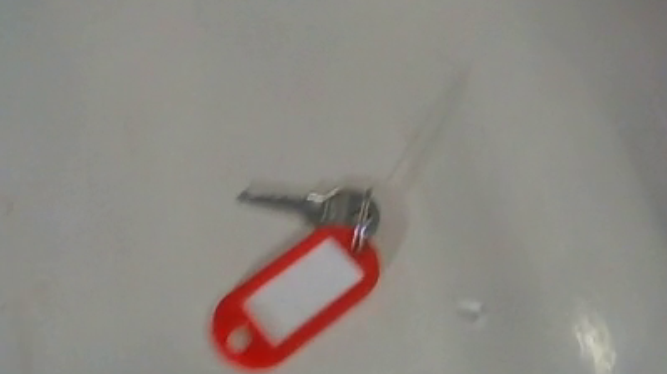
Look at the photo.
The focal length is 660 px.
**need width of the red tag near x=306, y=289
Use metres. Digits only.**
0.022

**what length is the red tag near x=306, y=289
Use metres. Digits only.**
0.048

